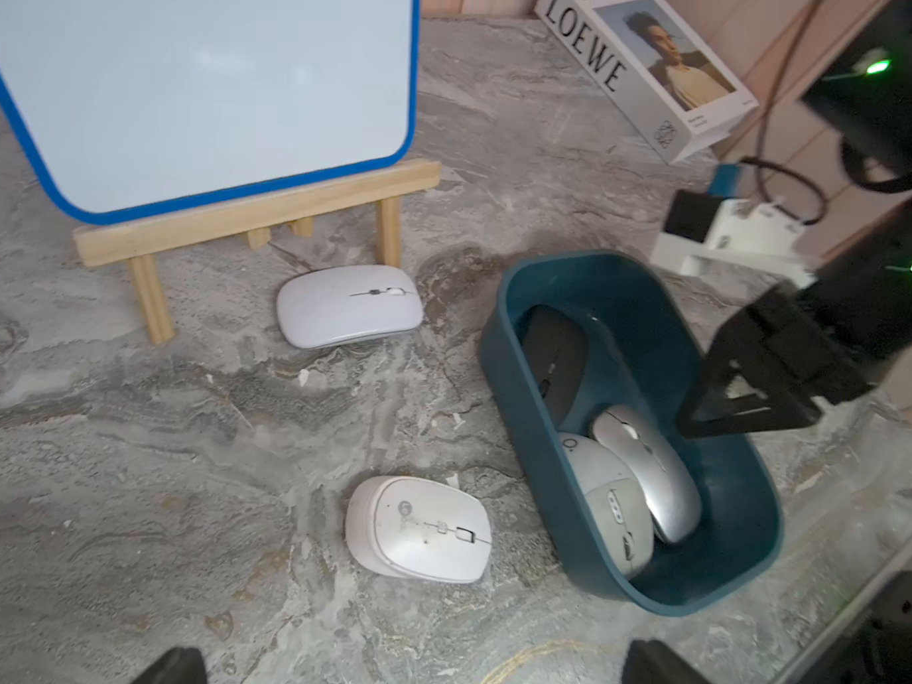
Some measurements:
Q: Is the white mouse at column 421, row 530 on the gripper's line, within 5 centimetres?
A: no
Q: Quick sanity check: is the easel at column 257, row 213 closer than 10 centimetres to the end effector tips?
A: no
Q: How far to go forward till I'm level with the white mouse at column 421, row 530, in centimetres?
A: 14.9
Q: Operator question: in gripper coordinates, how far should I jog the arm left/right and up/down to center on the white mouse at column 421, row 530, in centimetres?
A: right 0.4, down 10.0
